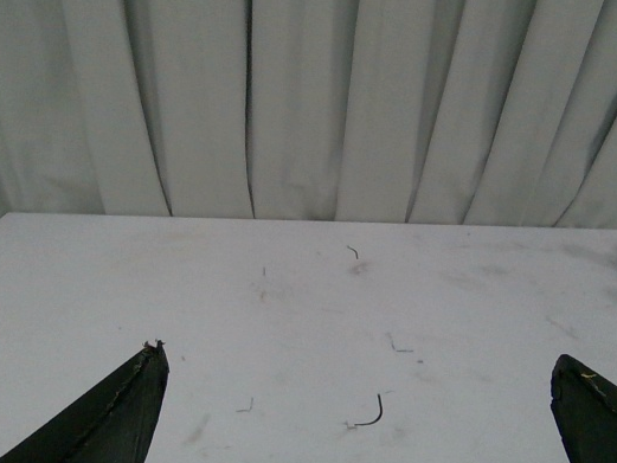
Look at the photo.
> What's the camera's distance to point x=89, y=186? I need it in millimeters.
Approx. 669 mm
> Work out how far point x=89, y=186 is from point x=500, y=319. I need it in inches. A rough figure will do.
Approx. 22 in
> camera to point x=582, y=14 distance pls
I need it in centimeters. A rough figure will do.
Approx. 52 cm
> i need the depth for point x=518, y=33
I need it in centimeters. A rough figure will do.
Approx. 56 cm
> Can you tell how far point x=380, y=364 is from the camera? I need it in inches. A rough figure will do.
Approx. 18 in
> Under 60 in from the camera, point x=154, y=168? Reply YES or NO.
YES
